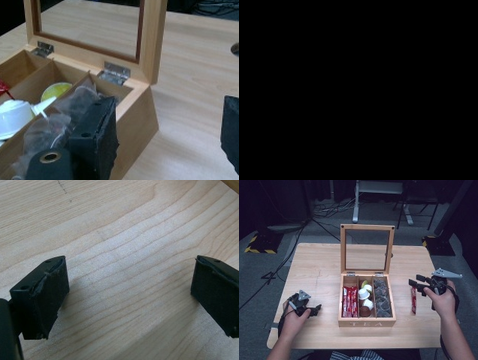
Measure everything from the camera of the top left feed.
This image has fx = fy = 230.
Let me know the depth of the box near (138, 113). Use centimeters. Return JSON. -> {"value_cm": 23.2}
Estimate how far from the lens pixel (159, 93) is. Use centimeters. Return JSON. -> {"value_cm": 32.4}
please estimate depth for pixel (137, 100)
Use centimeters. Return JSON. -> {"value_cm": 22.3}
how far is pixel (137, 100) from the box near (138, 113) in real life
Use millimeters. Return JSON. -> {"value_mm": 16}
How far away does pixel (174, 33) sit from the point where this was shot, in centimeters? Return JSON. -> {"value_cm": 43.5}
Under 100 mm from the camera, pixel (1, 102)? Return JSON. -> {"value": false}
